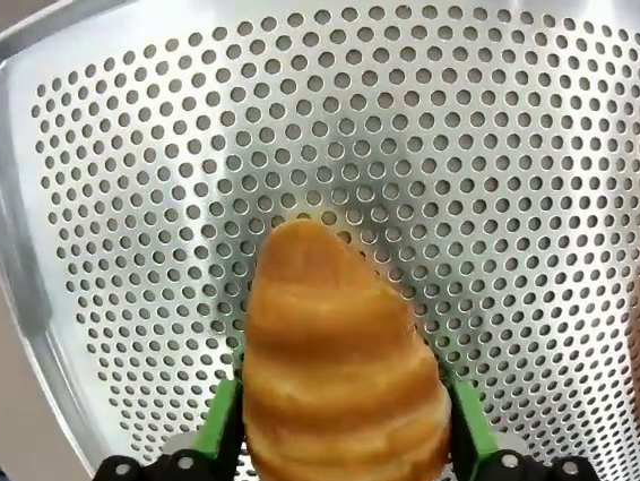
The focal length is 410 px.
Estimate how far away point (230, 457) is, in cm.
10.8
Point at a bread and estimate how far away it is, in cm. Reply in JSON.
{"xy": [347, 408], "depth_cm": 10.5}
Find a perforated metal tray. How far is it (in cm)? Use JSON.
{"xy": [503, 149], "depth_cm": 11.9}
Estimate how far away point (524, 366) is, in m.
0.149
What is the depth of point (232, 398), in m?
0.122
